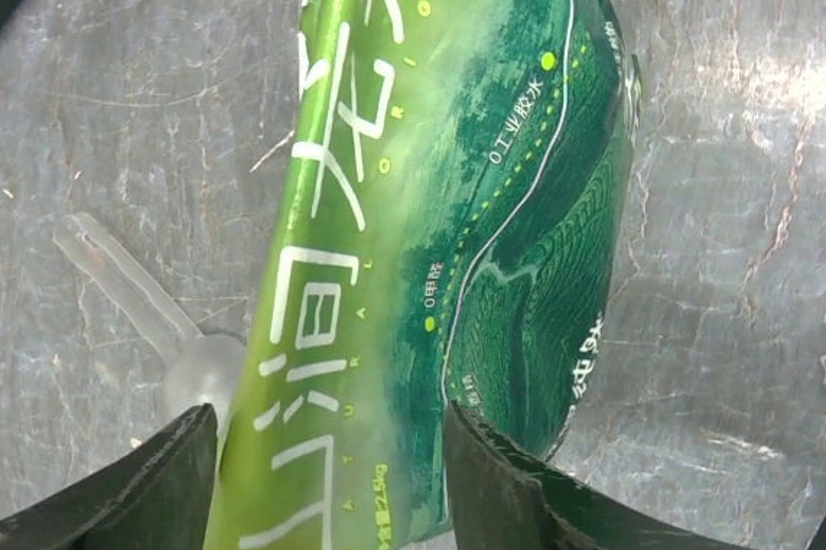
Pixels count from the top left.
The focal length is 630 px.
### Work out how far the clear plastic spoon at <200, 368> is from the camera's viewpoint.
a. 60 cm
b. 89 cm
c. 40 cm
c. 40 cm

